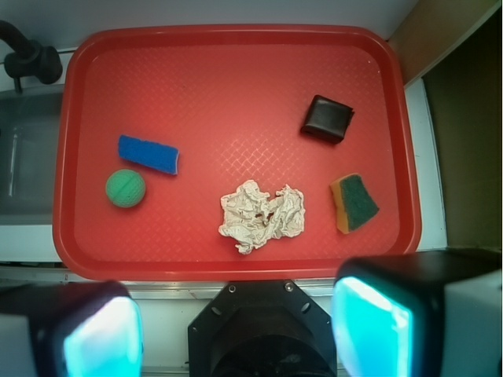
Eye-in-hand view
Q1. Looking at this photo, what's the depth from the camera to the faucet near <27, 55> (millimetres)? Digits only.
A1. 285

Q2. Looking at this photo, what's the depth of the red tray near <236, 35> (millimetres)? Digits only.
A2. 315

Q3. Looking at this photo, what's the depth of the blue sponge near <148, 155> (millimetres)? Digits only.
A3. 288

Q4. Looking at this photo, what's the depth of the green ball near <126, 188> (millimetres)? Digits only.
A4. 258

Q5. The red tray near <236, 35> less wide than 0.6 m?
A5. yes

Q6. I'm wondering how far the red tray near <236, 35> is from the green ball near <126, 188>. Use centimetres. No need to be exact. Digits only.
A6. 23

